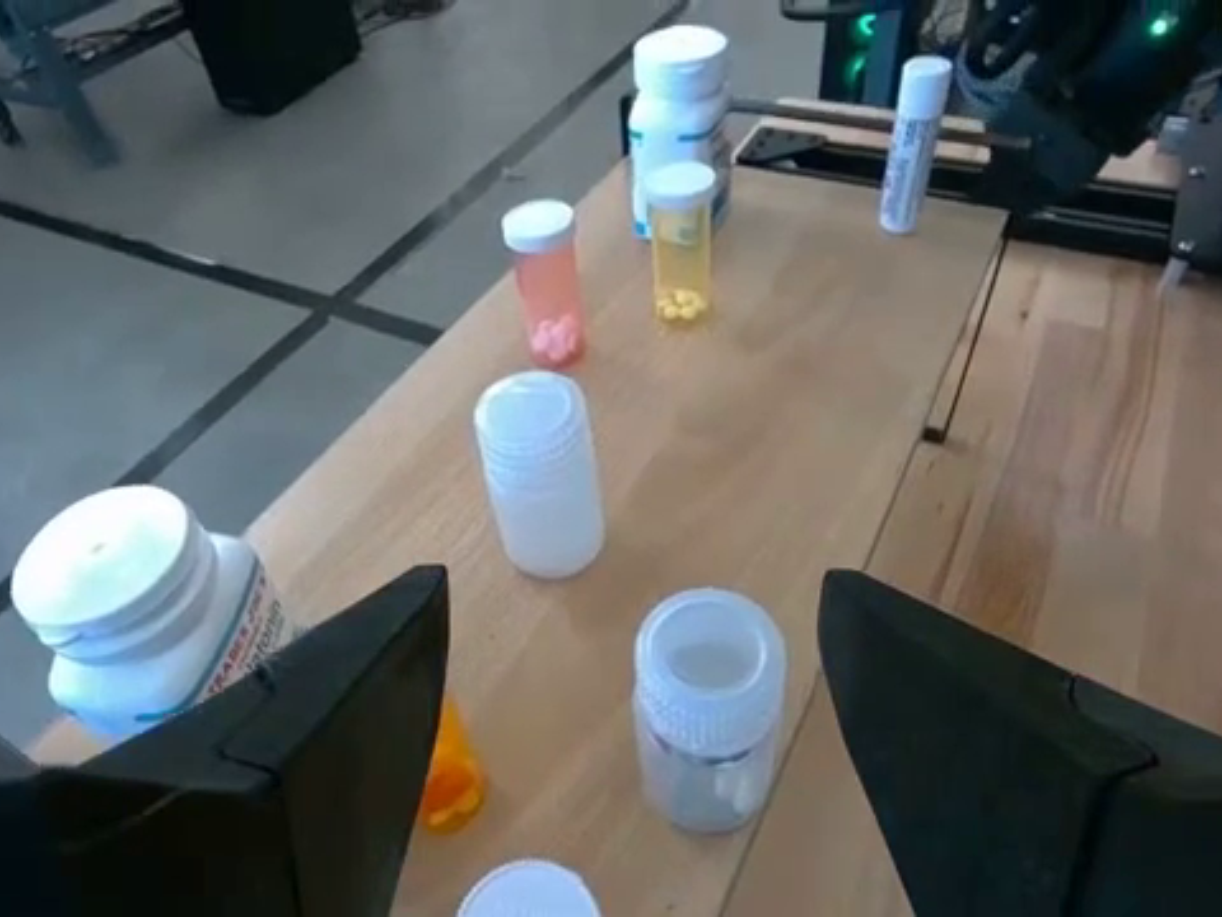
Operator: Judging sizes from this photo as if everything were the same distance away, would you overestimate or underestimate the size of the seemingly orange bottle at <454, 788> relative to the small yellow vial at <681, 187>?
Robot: overestimate
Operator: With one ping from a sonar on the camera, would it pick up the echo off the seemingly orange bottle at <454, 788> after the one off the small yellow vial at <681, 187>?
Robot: no
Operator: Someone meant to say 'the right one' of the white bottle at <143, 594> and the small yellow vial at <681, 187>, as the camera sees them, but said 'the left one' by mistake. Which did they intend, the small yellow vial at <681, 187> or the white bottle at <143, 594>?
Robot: the small yellow vial
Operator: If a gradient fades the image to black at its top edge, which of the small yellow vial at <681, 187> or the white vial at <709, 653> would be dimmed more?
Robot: the small yellow vial
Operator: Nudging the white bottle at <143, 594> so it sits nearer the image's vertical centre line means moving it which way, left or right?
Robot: right
